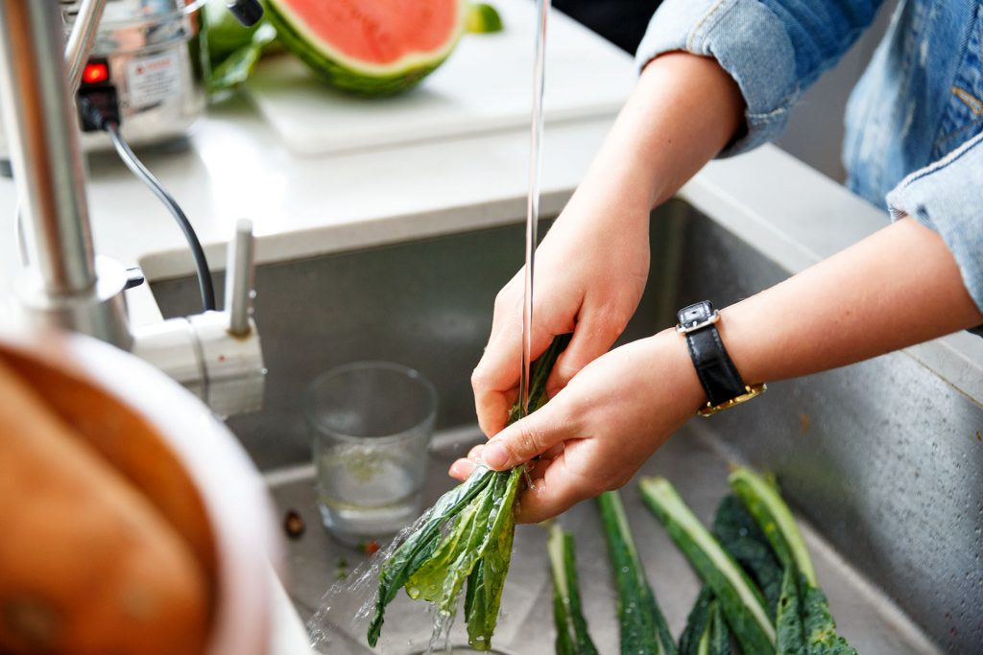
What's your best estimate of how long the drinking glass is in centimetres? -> Roughly 10.5 centimeters.
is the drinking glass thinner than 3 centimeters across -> Nope.
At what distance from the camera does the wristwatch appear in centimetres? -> Roughly 71.3 centimeters.
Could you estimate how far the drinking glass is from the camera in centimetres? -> Roughly 89.1 centimeters.
